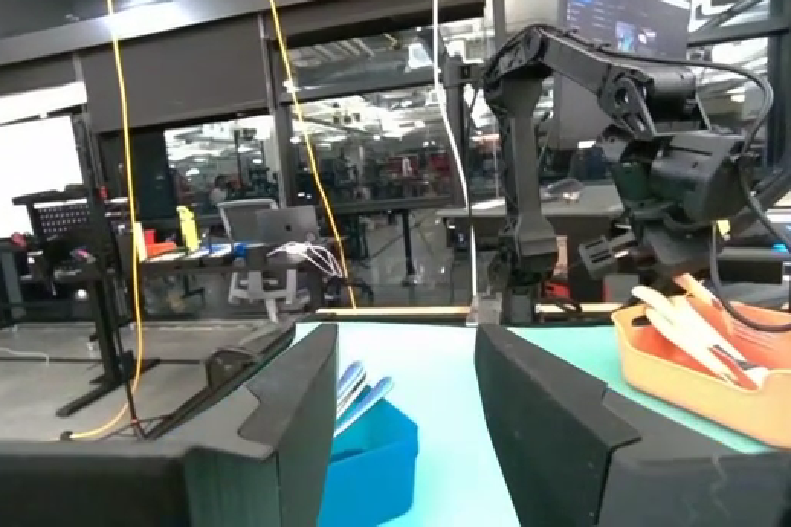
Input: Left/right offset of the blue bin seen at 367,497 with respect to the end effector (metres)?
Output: 0.006 m to the left
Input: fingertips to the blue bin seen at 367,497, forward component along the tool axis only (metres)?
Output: 0.188 m
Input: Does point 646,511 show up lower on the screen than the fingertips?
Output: yes
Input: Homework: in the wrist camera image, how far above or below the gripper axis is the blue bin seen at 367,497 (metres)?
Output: 0.238 m down
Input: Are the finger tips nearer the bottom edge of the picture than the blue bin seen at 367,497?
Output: no
